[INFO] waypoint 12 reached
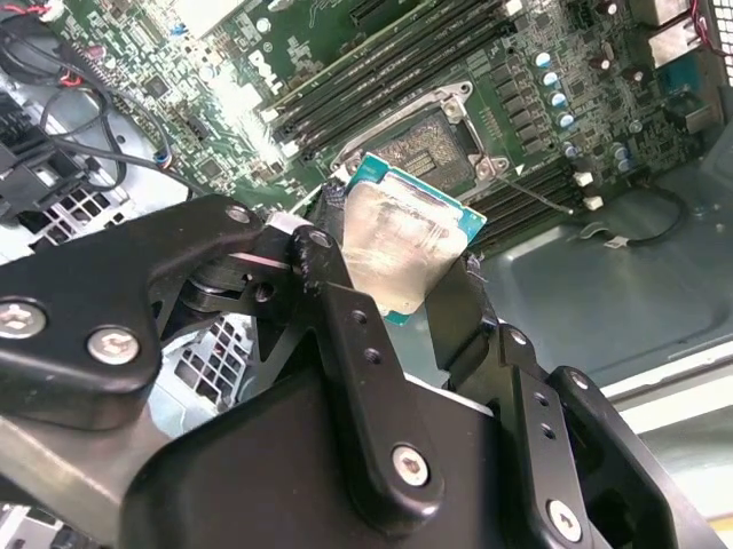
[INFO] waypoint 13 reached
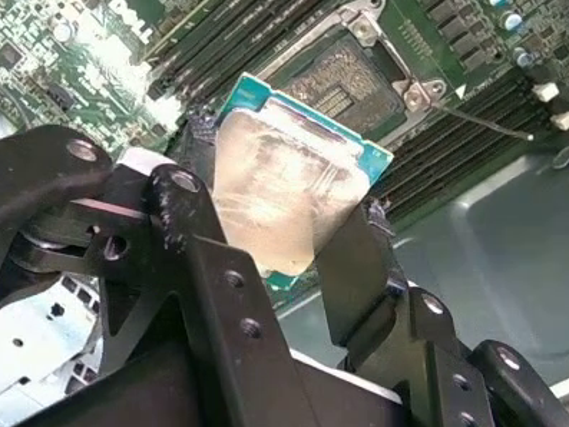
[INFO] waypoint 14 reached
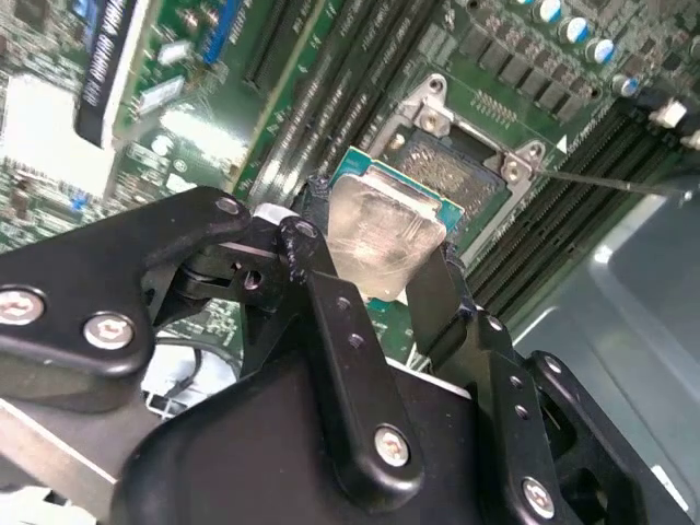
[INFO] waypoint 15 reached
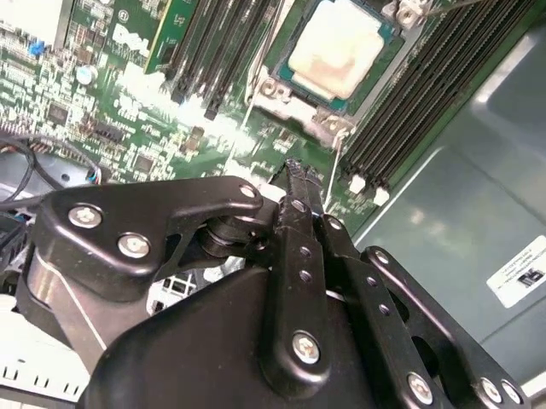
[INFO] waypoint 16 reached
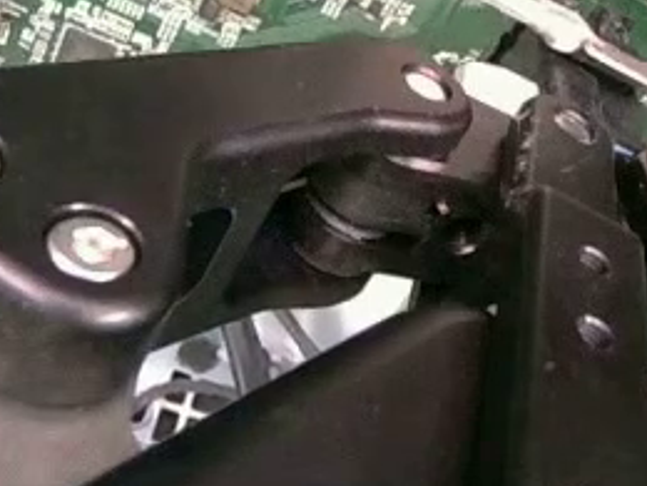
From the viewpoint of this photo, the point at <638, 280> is 9.2cm away.
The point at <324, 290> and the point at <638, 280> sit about 3.5cm from each other.
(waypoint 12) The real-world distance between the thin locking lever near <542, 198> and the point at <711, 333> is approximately 13.7cm.
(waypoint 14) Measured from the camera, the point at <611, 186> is 20.5cm away.
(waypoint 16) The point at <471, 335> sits 8.4cm from the camera.
